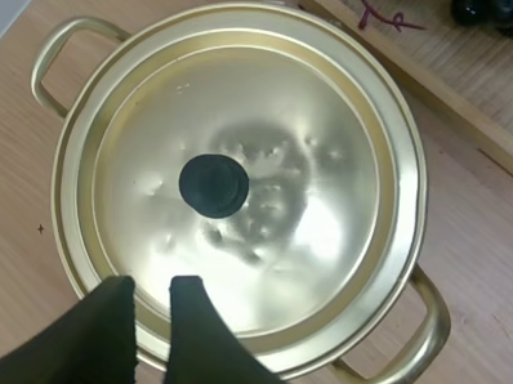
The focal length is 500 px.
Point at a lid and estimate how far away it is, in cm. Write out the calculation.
Location: (239, 151)
Edges: (56, 171), (424, 202)
Size in the image = √((424 - 56)² + (202 - 171)²) = 369 px
True size ≈ 16.8 cm
Depth = focal length × true size / size in the image = 500 × 16.8 / 369 = 22.8 cm
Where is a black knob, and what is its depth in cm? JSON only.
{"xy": [213, 179], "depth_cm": 19.9}
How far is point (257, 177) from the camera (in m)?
0.220
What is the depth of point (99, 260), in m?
0.240
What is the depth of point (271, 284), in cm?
21.8
